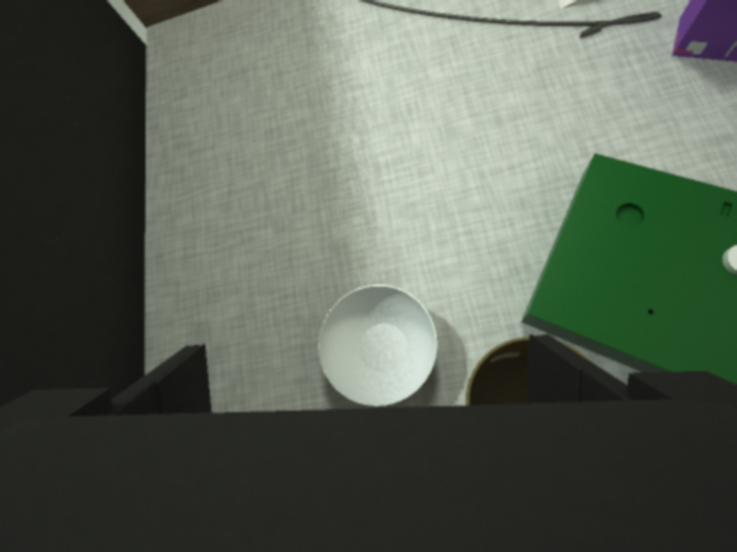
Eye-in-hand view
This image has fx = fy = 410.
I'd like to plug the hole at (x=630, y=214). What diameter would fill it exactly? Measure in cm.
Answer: 2.1 cm.
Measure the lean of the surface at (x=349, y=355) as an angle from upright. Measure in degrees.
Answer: 55°.
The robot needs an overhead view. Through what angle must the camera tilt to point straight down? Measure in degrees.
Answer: 20°.
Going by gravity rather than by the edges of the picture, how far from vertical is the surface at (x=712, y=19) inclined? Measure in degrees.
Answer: 0°.
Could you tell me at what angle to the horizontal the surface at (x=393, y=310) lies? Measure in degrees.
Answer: 39°.
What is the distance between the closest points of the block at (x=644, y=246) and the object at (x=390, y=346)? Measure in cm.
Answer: 7.4 cm.
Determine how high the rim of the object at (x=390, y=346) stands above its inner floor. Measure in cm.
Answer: 3.7 cm.
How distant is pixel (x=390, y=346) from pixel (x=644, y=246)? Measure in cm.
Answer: 22.2 cm.
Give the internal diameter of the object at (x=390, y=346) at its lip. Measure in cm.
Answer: 9.9 cm.
